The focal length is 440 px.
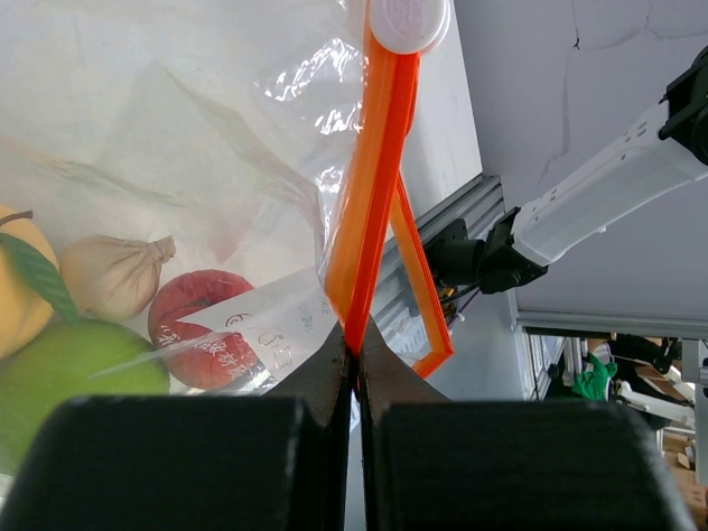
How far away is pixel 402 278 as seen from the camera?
0.540 meters

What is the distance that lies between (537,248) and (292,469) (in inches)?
19.91

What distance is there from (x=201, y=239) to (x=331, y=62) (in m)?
0.218

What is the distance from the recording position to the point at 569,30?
0.663 metres

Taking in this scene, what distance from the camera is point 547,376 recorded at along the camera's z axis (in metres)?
1.103

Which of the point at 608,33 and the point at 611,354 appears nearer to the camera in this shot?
the point at 608,33

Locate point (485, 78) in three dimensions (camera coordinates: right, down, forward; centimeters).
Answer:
(23.0, -32.5, 75.7)

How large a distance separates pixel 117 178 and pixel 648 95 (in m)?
0.719

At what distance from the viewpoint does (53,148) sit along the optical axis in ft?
0.842

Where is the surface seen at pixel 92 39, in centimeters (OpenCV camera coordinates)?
(-16.0, -13.8, 26.7)

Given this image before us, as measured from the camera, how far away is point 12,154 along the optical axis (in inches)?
9.31

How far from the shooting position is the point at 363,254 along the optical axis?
116mm

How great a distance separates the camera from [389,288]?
51.8 centimetres

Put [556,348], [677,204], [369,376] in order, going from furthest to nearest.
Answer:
[556,348]
[677,204]
[369,376]

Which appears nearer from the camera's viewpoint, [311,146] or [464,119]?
[311,146]

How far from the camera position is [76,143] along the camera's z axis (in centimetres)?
26.9

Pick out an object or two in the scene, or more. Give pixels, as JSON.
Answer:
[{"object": "clear crinkly bag", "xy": [165, 130]}]

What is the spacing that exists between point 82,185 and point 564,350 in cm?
134.4
